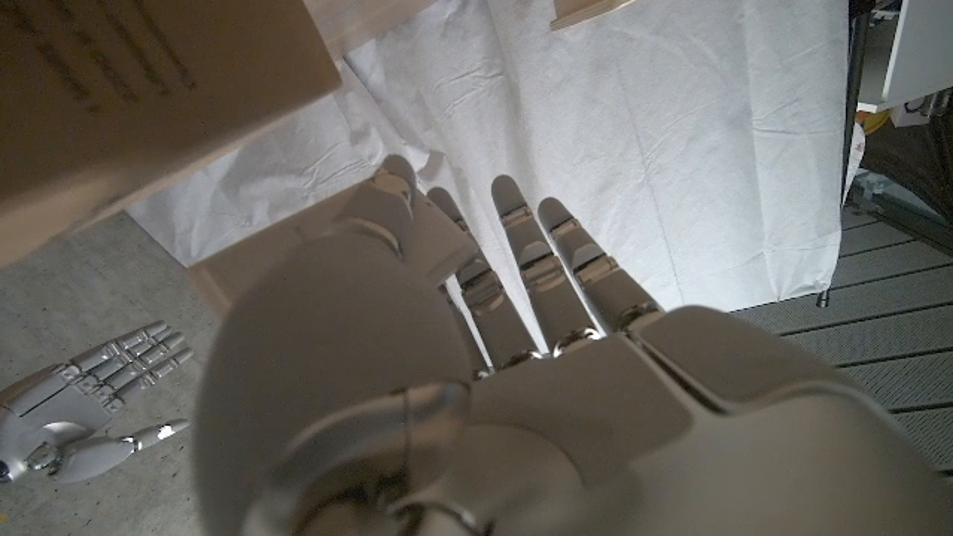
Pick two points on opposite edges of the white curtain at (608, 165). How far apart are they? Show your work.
True size ≈ 137.7 cm
Endpoints: (213, 165), (839, 165)
Size in pixels = 839 − 213 = 626 px
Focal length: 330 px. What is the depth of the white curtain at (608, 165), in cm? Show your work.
Distance from the camera = focal length × true size / size in pixels = 330 × 137.7 / 626 = 72.6 cm
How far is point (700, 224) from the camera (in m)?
0.754
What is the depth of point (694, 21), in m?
0.572
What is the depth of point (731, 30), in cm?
57.4
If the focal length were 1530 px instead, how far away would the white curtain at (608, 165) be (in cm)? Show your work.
Distance from the camera = focal length × true size / size in pixels = 1530 × 137.7 / 626 = 336.6 cm
